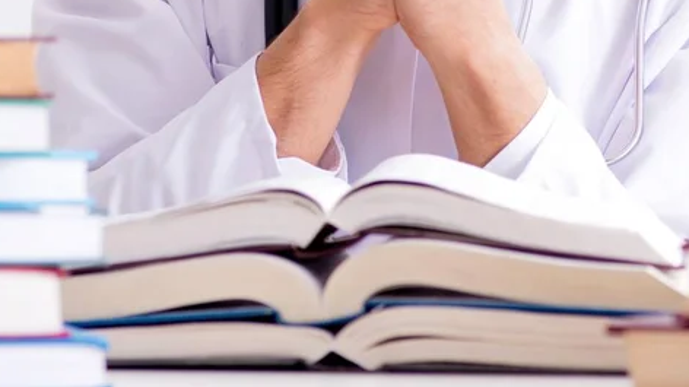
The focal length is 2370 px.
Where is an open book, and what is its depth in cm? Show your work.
Location: (383, 275)
Endpoints: (67, 284), (680, 262)
Size in the image = √((680 − 67)² + (284 − 262)²) = 613 px
Physical size ≈ 40.4 cm
Depth = focal length × physical size / size in the image = 2370 × 40.4 / 613 = 156.2 cm
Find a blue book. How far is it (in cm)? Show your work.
Location: (375, 336)
Endpoints: (91, 327), (647, 314)
Size in the image = √((647 − 91)² + (327 − 314)²) = 556 px
Physical size ≈ 36.6 cm
Depth = focal length × physical size / size in the image = 2370 × 36.6 / 556 = 156.0 cm
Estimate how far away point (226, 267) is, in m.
1.551
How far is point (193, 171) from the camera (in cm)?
218.8
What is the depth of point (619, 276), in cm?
153.7
